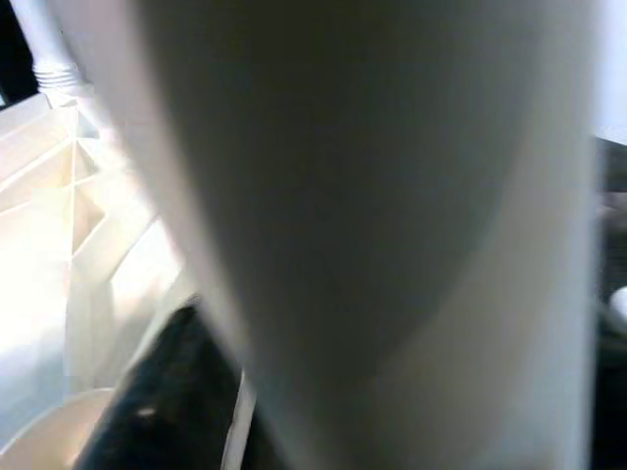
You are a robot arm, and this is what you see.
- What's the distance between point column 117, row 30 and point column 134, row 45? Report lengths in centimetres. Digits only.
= 2.3
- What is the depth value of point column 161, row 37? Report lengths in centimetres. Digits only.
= 7.8
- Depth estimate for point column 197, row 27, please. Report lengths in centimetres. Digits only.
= 7.2
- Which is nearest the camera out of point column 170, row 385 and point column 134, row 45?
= point column 170, row 385
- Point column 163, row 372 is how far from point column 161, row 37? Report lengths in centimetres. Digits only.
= 6.3
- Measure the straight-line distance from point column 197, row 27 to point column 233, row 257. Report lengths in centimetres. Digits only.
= 6.6
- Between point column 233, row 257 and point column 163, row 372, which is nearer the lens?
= point column 163, row 372
